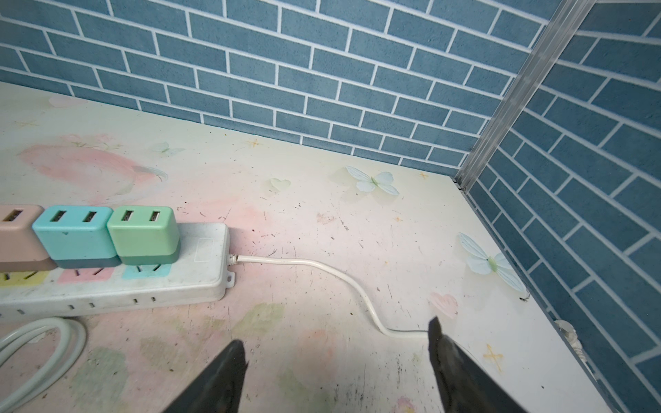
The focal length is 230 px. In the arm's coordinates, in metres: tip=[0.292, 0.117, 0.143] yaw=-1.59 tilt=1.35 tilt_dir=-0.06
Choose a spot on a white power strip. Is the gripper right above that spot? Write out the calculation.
White power strip: pixel (63, 293)
Where the gripper would land: below the image
Gap right in the image ~ -0.196 m
Gap up in the image ~ 0.065 m
Image right, in the arm's axes = (cos(yaw), sin(yaw)) = (cos(-1.59), sin(-1.59)) = (-0.019, -1.000)
Image up, in the arm's axes = (-sin(yaw), cos(yaw)) = (1.000, -0.019)
Move = gap right * image right + gap up * image up = -0.196 * (-0.019, -1.000) + 0.065 * (1.000, -0.019) = (0.069, 0.195) m
New position = tip + move = (0.292, 0.117) + (0.069, 0.195) = (0.361, 0.312) m
Distance to move = sqrt(0.069**2 + 0.195**2) = 0.207 m
Lined up (within 0.02 m)? 0.207 >= 0.02, so no
